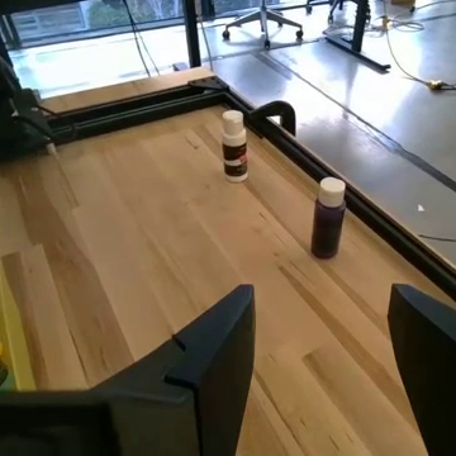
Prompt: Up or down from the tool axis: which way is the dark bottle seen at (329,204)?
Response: down

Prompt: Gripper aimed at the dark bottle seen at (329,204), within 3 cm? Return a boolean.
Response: false

